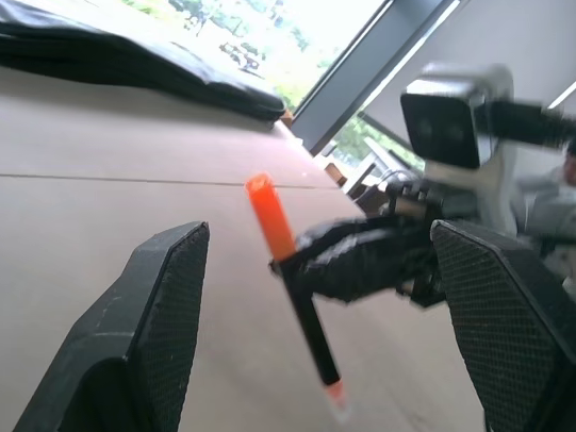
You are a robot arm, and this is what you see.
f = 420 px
point x=363, y=285 to point x=517, y=248 straight line (cm): 11.4
point x=363, y=285/point x=66, y=43 farther from lens: point x=66, y=43
estimated depth of point x=517, y=248 (cm): 7.7
range to point x=496, y=371 (cm): 7.3
point x=498, y=378-point x=428, y=197 closer to camera: point x=498, y=378
depth of point x=538, y=348 (cm): 6.3
